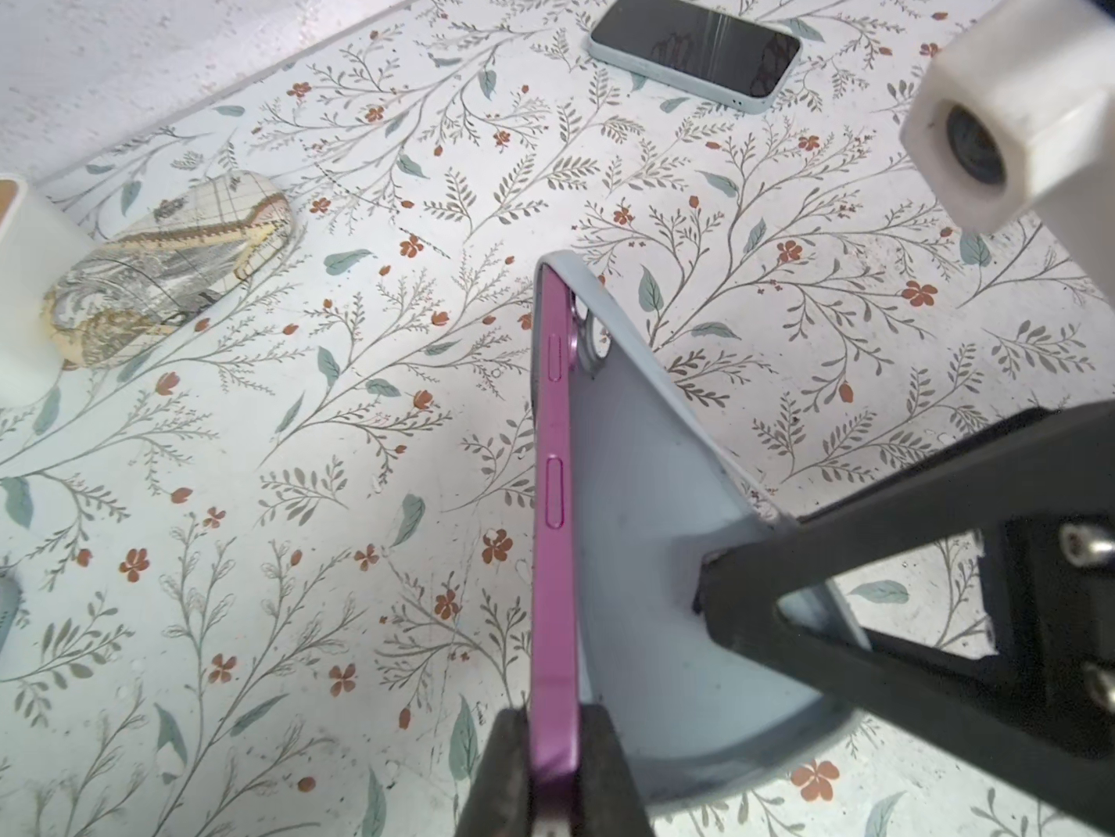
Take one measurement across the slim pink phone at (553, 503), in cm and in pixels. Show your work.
Physical size ≈ 11.7 cm
Edge pixels: (553, 271), (553, 804)
Size in pixels = 804 - 271 = 533 px
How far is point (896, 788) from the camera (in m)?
0.216
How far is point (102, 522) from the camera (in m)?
0.293
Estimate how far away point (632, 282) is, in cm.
32.4
